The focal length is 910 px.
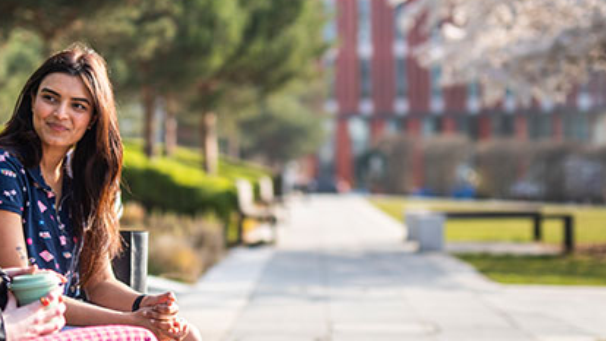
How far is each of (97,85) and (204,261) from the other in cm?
919

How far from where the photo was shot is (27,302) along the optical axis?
95.1 inches

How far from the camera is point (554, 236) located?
1831cm

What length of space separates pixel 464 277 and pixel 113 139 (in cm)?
831

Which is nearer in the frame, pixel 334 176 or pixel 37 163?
pixel 37 163

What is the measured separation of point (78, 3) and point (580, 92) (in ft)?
166

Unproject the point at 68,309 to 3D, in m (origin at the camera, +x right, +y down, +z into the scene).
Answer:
(-0.76, 0.45, 2.92)

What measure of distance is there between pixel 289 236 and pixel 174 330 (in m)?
15.6

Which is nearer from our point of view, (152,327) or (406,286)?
(152,327)

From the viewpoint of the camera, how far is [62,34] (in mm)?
14846

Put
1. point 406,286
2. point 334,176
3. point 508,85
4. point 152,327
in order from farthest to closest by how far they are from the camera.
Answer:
point 334,176 > point 508,85 > point 406,286 > point 152,327

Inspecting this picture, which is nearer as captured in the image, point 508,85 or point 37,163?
point 37,163

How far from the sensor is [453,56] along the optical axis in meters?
17.4

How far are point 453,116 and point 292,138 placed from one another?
13.8 metres

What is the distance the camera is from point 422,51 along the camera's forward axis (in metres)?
18.9

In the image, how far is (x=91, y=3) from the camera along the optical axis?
14.1 metres

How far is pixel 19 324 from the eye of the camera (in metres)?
2.35

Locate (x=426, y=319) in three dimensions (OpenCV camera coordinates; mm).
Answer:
(1064, 1285, 7789)

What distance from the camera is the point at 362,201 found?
39820 mm

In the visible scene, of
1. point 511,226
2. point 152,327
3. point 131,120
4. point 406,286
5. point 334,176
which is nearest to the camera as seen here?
point 152,327

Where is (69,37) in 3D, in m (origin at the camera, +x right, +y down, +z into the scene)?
(-3.97, -2.27, 15.47)

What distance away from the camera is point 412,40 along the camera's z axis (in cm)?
5841

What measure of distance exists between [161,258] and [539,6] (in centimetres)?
887
